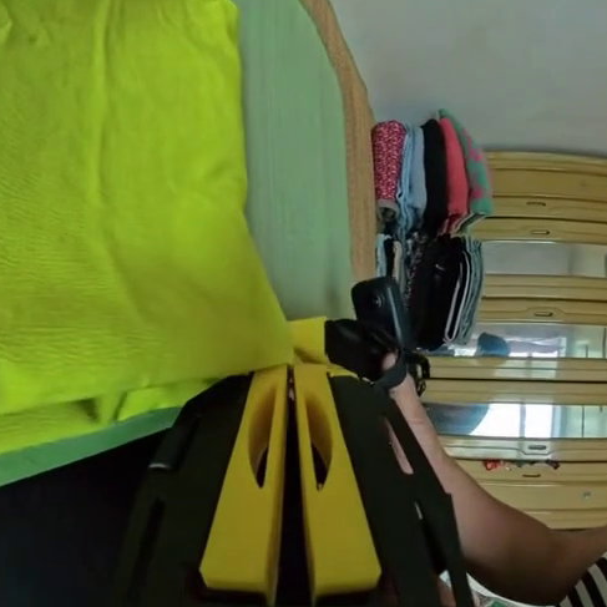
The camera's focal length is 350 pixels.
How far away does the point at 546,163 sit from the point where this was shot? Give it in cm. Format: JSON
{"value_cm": 140}
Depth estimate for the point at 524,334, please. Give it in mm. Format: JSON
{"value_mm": 1448}
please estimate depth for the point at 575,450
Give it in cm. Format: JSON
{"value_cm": 136}
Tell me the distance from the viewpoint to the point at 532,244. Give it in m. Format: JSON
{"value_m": 1.44}
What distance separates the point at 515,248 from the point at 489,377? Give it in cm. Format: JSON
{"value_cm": 61}
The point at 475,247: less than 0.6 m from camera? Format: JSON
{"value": false}
